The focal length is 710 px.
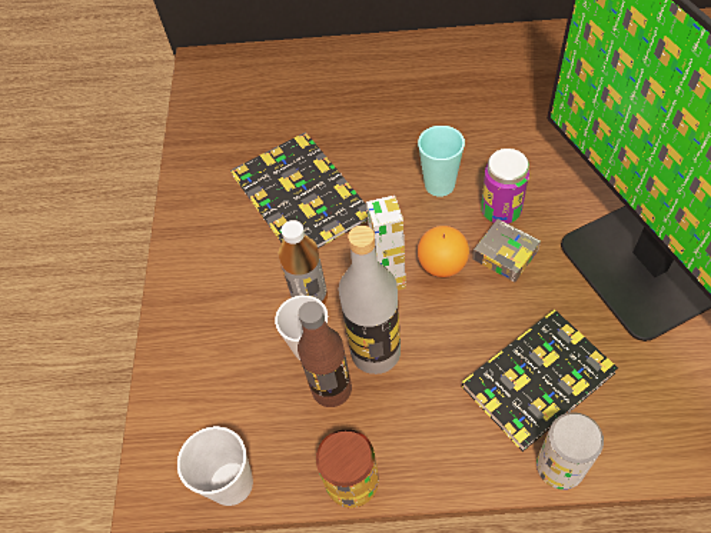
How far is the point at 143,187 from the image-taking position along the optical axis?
2118mm

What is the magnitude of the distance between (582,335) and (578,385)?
0.095 metres

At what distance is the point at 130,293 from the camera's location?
192.0 cm

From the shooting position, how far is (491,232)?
1145mm

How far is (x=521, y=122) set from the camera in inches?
51.51

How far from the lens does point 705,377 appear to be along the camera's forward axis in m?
1.012

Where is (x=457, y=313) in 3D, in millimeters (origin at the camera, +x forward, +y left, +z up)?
(1103, -158, -74)

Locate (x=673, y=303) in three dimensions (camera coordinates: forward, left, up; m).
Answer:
(1.070, -0.485, -0.057)

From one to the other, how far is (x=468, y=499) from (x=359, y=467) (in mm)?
178

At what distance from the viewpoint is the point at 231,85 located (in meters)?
1.418

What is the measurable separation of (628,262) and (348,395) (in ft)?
1.610

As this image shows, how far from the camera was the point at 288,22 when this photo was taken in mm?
1444

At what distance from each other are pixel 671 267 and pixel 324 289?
0.546 meters

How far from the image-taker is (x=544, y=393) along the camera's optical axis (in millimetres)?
999

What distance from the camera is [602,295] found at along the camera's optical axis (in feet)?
3.571

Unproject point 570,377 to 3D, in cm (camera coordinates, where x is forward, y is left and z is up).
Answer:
(100.9, -30.9, -16.0)
